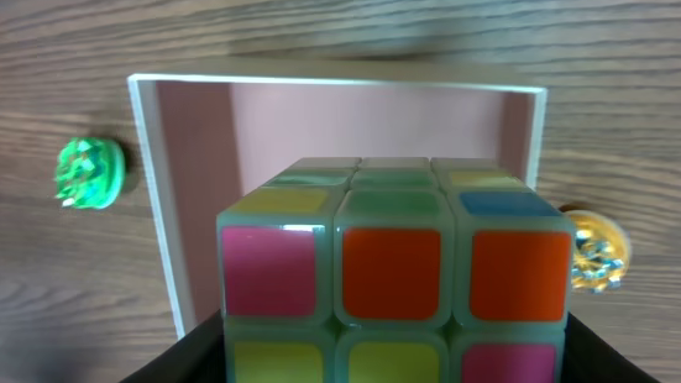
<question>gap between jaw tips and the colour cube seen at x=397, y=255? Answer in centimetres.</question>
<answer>Roughly 3.9 centimetres.</answer>
